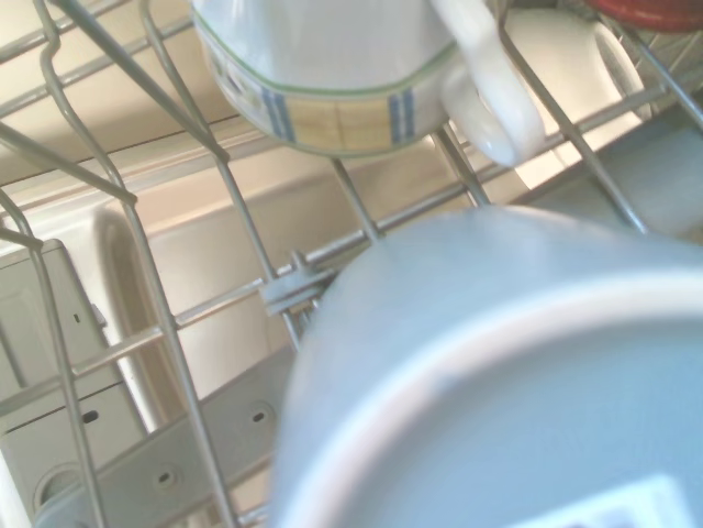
Taking depth into account, what's the distance between point (275, 33) and point (261, 437) (millimeters)? Digits only.
130
Which lies at the greater depth: point (275, 33) or point (261, 437)?
point (261, 437)
What's the z-distance of point (171, 273) from the camera (millimeters)? Digits only.
466
Which is closer: point (387, 81), point (558, 208)?
point (387, 81)
Tell me the distance between point (171, 273) and point (248, 42). Give it in millimeters. Digits only.
339
Relative to point (248, 42), how far back does point (121, 494) sit (millimeters)? Digits only.
71
how far is it point (387, 81) to point (121, 494)
Give it in millimeters. Digits only.
161
